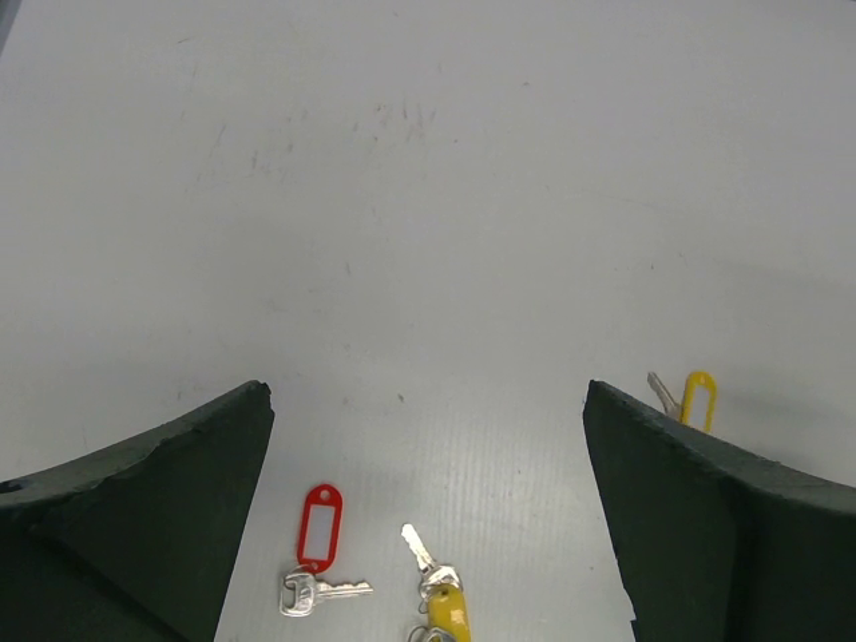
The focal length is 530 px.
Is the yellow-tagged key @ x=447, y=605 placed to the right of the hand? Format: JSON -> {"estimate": true}
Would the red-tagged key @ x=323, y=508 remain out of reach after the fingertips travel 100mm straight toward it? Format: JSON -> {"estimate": true}
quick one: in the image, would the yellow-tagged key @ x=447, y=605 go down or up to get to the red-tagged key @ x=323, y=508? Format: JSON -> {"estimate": "up"}
